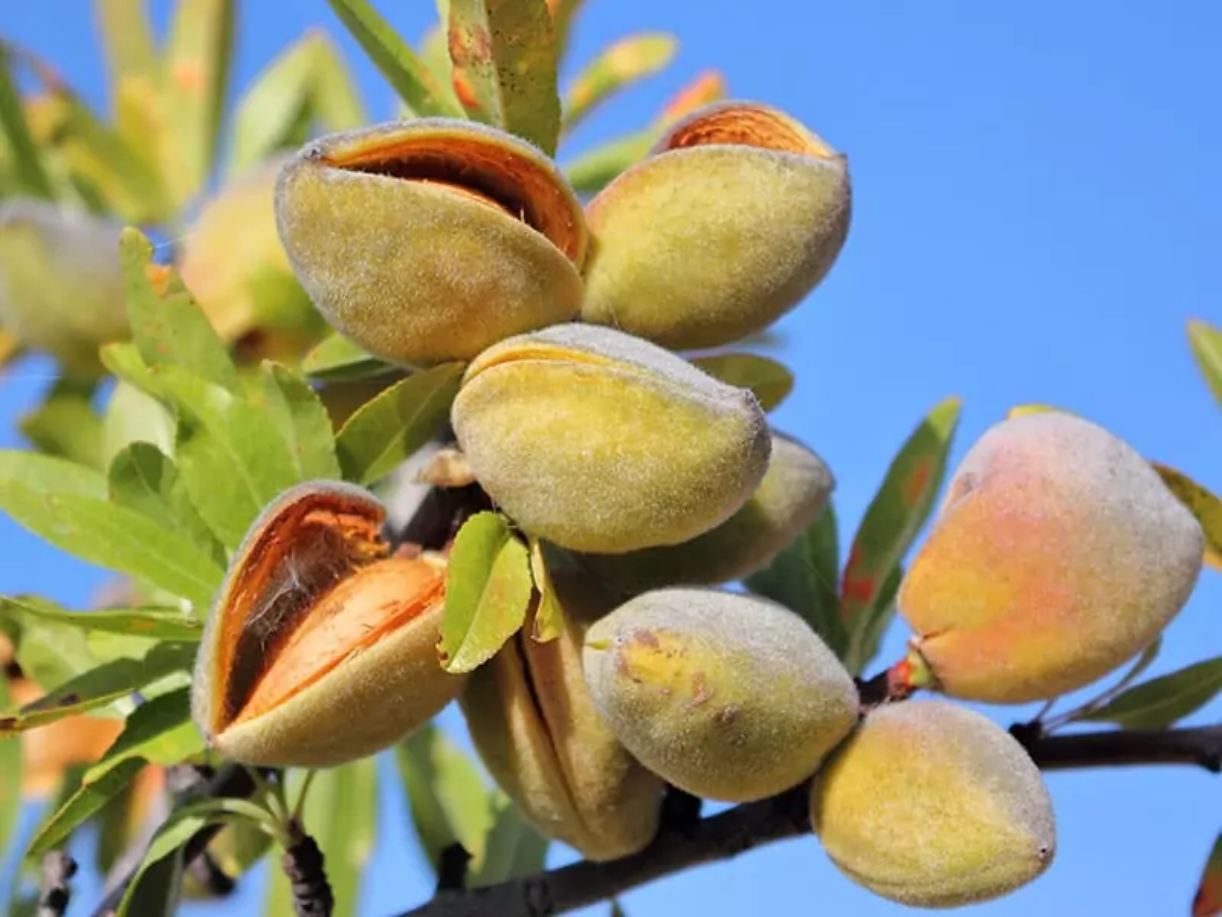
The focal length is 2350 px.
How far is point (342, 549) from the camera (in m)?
0.29
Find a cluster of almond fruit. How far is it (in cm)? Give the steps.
Location: (668, 515)
Opposite edges: (278, 225), (1065, 691)
Size in pixels = sqrt((1065 - 278)^2 + (691 - 225)^2) = 915 px
True size: about 10.9 cm
Distance = focal length * true size / size in pixels = 2350 * 10.9 / 915 = 28.0 cm
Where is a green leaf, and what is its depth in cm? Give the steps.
Location: (895, 517)
Opposite edges: (850, 654), (950, 398)
Size in pixels = sqrt((950 - 850)^2 + (654 - 398)^2) = 275 px
True size: about 3.9 cm
Distance = focal length * true size / size in pixels = 2350 * 3.9 / 275 = 33.3 cm
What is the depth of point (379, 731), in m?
0.28
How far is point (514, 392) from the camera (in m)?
0.28
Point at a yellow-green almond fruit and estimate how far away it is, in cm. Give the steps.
Location: (607, 439)
Opposite edges: (454, 405), (762, 473)
Size in pixels = sqrt((762 - 454)^2 + (473 - 405)^2) = 315 px
True size: about 3.6 cm
Distance = focal length * true size / size in pixels = 2350 * 3.6 / 315 = 26.9 cm
